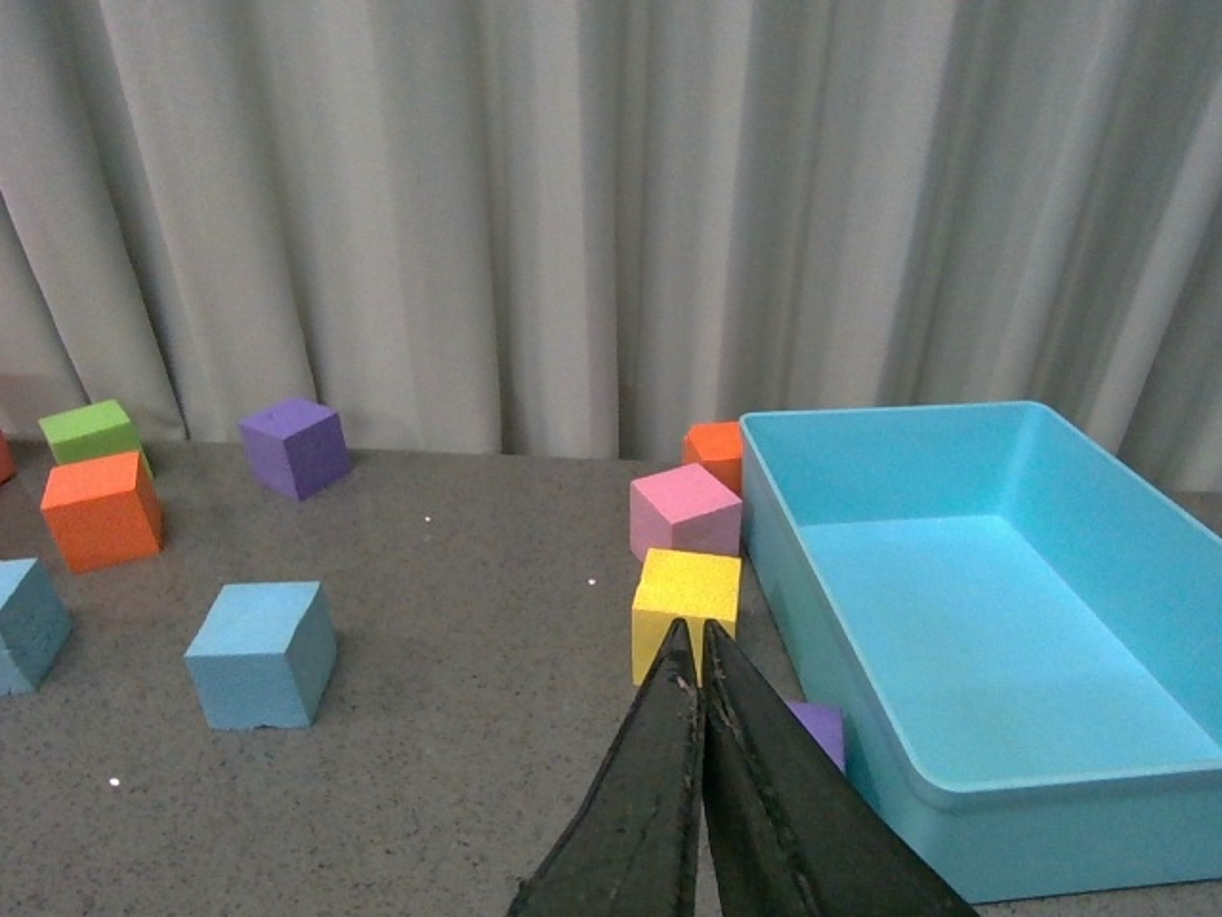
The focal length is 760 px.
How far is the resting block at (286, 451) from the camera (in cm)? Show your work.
Actual size ≈ 8.2 cm
Endpoints: (250, 464), (342, 433)
Apparent size = √((342 - 250)² + (464 - 433)²) = 97 px
Distance = focal length · actual size / apparent size = 760 · 8.2 / 97 = 64.2 cm
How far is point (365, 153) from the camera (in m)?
0.583
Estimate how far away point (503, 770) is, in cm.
41.0
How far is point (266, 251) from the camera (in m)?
0.625
